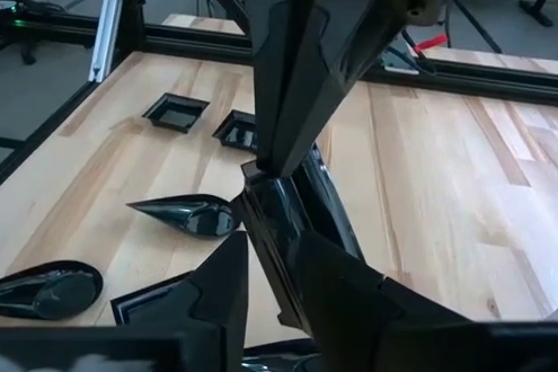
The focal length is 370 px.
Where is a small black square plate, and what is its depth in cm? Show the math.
Position in the image: (173, 113)
Endpoints: (152, 106), (198, 118)
Size in the image = √((198 - 152)² + (118 - 106)²) = 48 px
True size ≈ 5.8 cm
Depth = focal length · true size / size in the image = 370 · 5.8 / 48 = 44.7 cm
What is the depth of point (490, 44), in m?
2.87
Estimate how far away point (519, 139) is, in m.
0.47
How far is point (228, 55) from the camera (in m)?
0.57
